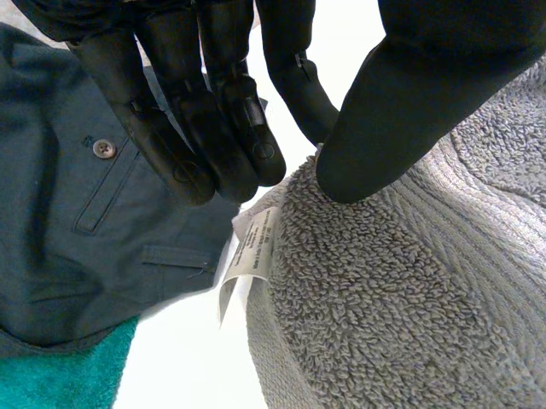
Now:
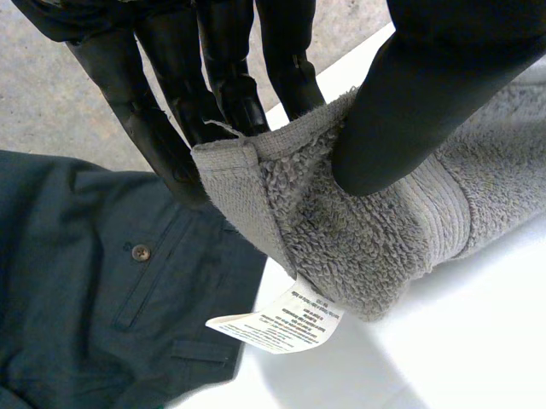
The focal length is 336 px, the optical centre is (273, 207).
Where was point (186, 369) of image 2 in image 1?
[159, 275]
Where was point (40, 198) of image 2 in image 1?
out of view
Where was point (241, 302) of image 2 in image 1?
[224, 208]
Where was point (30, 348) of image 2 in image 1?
out of view
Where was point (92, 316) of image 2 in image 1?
[48, 217]
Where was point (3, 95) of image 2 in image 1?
out of view
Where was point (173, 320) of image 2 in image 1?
[144, 225]
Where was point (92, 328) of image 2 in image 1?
[48, 230]
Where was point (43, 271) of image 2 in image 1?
out of view
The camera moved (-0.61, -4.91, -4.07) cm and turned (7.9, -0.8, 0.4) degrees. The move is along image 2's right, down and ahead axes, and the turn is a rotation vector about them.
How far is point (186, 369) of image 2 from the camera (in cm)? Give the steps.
In image 1: (159, 275)
Lens distortion: small
With the camera's turn undone = (159, 275) rotated by (-7.9, 0.8, -0.4) degrees = (161, 325)
Parallax in y = 325 - 369 = -44 px
Pixels from centre = 325 - 207 = 118 px
Depth = (focal length · move down - pixels from centre · move ahead) / parallax = (336 · (-4.91) - 118 · (-4.07)) / (-44) = (-1649.76 - (-480.26)) / (-44) = -1169.5 / (-44) = 26.6 cm
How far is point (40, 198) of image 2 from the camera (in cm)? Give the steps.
In image 1: out of view, so can't triangulate
Depth ≈ 25.8 cm
